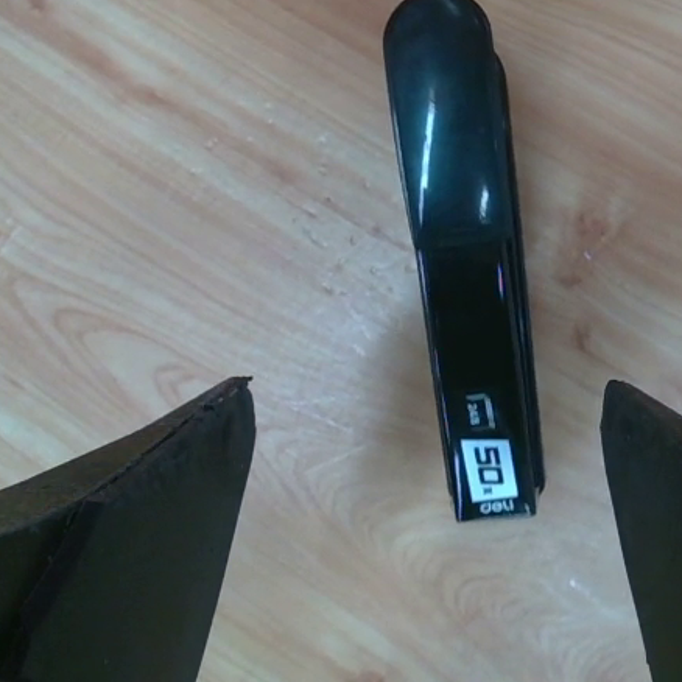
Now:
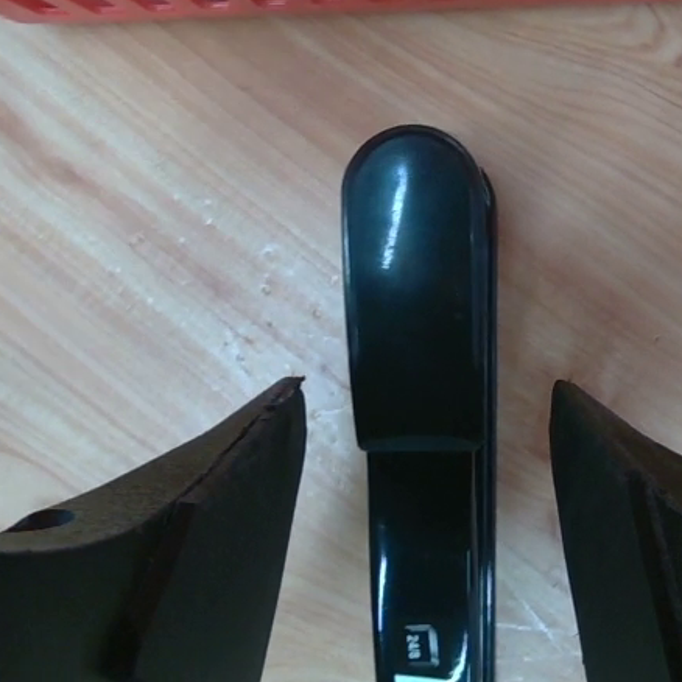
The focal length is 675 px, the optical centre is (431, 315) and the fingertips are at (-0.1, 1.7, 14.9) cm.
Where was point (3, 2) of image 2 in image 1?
out of view
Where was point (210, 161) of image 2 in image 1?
[267, 71]
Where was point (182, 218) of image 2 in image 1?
[248, 121]
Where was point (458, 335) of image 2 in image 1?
[484, 144]
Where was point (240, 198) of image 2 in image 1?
[294, 99]
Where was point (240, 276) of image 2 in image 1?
[300, 163]
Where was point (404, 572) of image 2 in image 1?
[461, 354]
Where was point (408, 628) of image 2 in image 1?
[468, 398]
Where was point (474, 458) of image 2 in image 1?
[504, 245]
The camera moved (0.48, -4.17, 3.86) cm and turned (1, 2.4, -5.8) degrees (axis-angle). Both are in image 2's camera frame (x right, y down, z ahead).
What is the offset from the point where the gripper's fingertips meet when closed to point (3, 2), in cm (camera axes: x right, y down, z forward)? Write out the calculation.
Match in image 1: out of view, so can't triangulate
Estimated depth: about 16.2 cm
Right of the camera: about -10.4 cm
Down from the camera: about -7.6 cm
Offset = (right, down, depth) - fingertips = (-10.4, -7.6, 16.2) - (-0.1, 1.7, 14.9) = (-10.3, -9.3, 1.3) cm
Is that point where the fingertips would close? no
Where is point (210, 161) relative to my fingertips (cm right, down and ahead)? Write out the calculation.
Match in image 1: (267, 71)
Lens distortion: small
Without the rotation = (267, 71) rotated by (-1, -2.4, 5.8) degrees = (263, 65)
Parallax in y = 65 - 161 = -96 px
Pixels from centre = 65 - 315 = -250 px
Depth = (focal length * move down - pixels from centre * move ahead) / parallax = (675 * (-4.17) - (-250) * 3.86) / (-96) = (-2814.75 - (-965)) / (-96) = -1849.75 / (-96) = 19.3 cm
Right of the camera = (x - centre x) * depth / focal length = (210 - 431) * 19.3 / 675 = -6.3 cm
Down from the camera = (y - centre y) * depth / focal length = (161 - 315) * 19.3 / 675 = -4.4 cm
Offset = (right, down, depth) - fingertips = (-6.3, -4.4, 19.3) - (-0.1, 1.7, 14.9) = (-6.2, -6.1, 4.4) cm
Is that point where the fingertips would close? no
